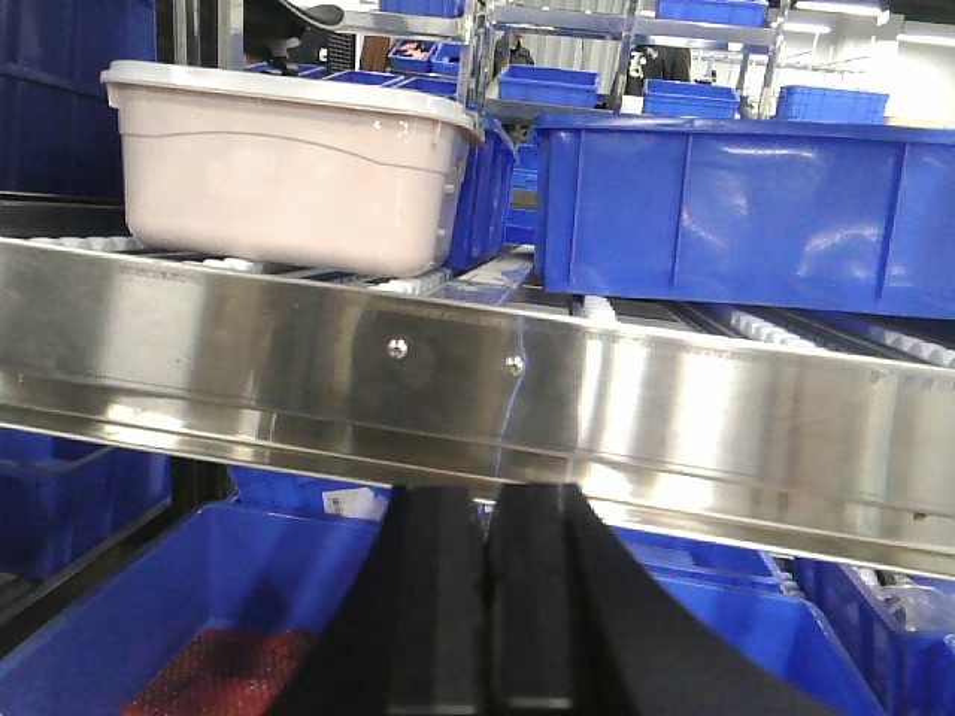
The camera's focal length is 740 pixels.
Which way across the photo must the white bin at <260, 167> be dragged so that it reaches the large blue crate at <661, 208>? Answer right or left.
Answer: Right.
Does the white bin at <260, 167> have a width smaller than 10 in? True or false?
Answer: True.
